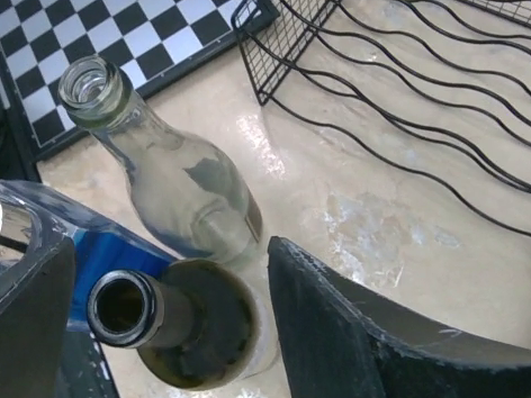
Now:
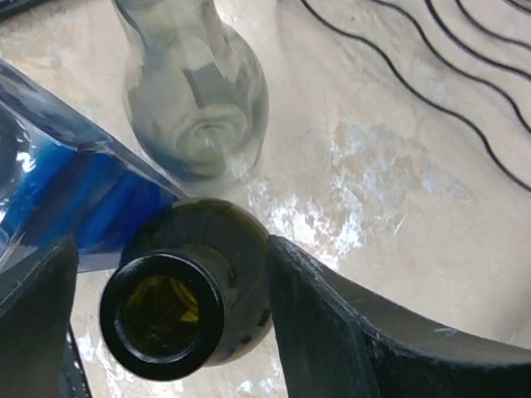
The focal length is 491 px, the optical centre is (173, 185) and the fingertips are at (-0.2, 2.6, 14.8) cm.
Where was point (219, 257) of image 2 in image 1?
[193, 295]
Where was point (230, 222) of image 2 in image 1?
[206, 275]
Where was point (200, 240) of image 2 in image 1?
[182, 284]
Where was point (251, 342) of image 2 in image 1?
[237, 363]
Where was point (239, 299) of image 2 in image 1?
[214, 328]
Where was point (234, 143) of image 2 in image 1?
[224, 224]
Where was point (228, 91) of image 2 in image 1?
[203, 184]
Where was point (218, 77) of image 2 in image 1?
[189, 174]
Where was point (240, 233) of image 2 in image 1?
[213, 281]
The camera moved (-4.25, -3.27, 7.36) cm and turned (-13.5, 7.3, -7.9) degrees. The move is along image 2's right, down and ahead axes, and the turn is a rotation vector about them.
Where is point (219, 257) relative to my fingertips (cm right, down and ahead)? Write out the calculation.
Same point in image 1: (193, 295)
Lens distortion: small
Corrected for the turn = (193, 295) rotated by (13.5, -7.3, 7.9) degrees = (123, 175)
Disparity in x = 123 - 219 = -96 px
Pixels from centre = 123 - 173 = -50 px
Depth = (focal length * move right - pixels from centre * move ahead) / disparity = (491 * (-4.25) - (-50) * 7.36) / (-96) = (-2086.75 - (-368)) / (-96) = -1718.75 / (-96) = 17.9 cm
Right of the camera = (x - centre x) * depth / focal length = (219 - 173) * 17.9 / 491 = 1.7 cm
Down from the camera = (y - centre y) * depth / focal length = (257 - 185) * 17.9 / 491 = 2.6 cm
From the fingertips = (right, down, depth) - fingertips = (1.7, 2.6, 17.9) - (-0.2, 2.6, 14.8) = (1.9, 0.0, 3.1) cm
Would the fingertips close on that exact spot? no
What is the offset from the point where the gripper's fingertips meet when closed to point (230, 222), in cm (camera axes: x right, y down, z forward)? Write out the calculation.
Same point in image 1: (206, 275)
Lens distortion: small
Corrected for the turn = (206, 275) rotated by (13.5, -7.3, 7.9) degrees = (139, 158)
Disparity in x = 139 - 230 = -91 px
Pixels from centre = 139 - 173 = -34 px
Depth = (focal length * move right - pixels from centre * move ahead) / disparity = (491 * (-4.25) - (-34) * 7.36) / (-91) = (-2086.75 - (-250.24)) / (-91) = -1836.51 / (-91) = 20.2 cm
Right of the camera = (x - centre x) * depth / focal length = (230 - 173) * 20.2 / 491 = 2.3 cm
Down from the camera = (y - centre y) * depth / focal length = (222 - 185) * 20.2 / 491 = 1.5 cm
From the fingertips = (right, down, depth) - fingertips = (2.3, 1.5, 20.2) - (-0.2, 2.6, 14.8) = (2.5, -1.1, 5.4) cm
Would the fingertips close on that exact spot? no
